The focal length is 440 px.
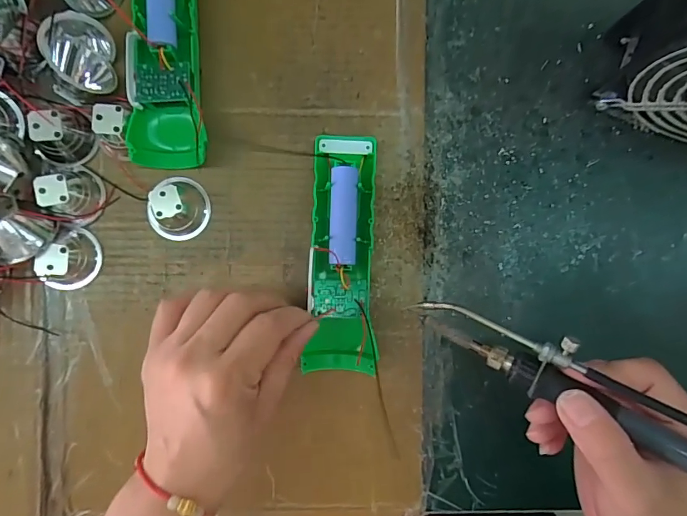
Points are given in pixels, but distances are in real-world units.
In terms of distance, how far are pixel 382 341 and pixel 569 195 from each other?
0.172 m

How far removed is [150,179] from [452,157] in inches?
8.45

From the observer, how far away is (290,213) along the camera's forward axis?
309 millimetres

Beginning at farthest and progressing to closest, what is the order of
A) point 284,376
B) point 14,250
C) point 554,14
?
point 554,14, point 14,250, point 284,376

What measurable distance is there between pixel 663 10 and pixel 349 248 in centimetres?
21.8

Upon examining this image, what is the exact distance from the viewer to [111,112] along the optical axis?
11.02 inches

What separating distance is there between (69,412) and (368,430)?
21.3 centimetres

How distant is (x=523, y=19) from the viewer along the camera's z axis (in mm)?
305

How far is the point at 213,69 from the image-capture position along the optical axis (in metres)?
0.304

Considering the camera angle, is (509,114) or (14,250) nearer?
(14,250)

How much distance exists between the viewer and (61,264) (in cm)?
28.2

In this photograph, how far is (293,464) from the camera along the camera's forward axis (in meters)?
0.319

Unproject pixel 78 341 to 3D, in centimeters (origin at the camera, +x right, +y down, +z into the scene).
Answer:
(-18.7, 5.9, 30.8)

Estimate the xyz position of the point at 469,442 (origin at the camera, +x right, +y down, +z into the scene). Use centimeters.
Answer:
(9.5, 13.8, 32.6)

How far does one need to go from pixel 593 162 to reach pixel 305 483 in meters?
0.312

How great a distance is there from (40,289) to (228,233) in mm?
134

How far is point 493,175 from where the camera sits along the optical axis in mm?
315

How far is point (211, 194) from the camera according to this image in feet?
1.013

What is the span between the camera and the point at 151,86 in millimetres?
278

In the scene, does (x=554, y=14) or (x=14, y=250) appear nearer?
(x=14, y=250)

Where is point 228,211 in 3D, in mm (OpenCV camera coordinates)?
(-82, -33, 309)

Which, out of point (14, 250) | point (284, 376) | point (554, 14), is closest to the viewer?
point (284, 376)

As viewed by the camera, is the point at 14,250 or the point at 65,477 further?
the point at 65,477
